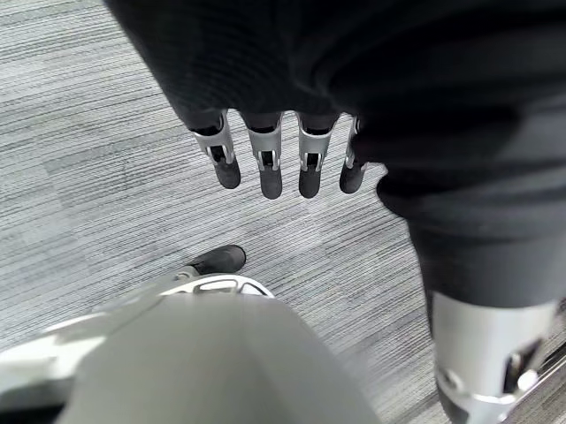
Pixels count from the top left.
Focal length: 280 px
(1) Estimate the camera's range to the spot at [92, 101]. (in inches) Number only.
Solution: 19.8
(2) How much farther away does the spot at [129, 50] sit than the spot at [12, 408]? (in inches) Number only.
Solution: 16.7
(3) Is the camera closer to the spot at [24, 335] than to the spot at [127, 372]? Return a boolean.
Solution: False
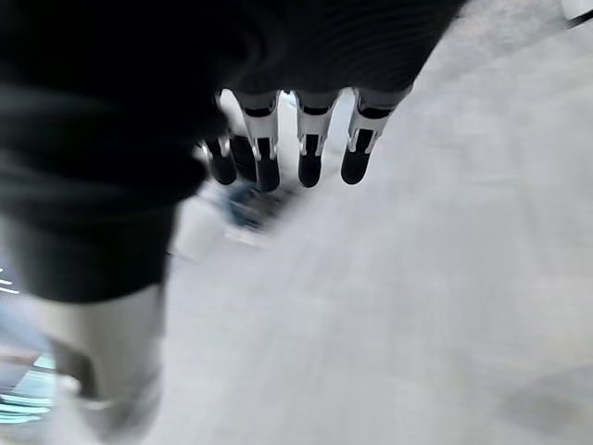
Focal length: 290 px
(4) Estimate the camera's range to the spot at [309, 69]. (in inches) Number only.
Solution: 2.7
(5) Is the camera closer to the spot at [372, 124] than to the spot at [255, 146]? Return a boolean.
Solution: True
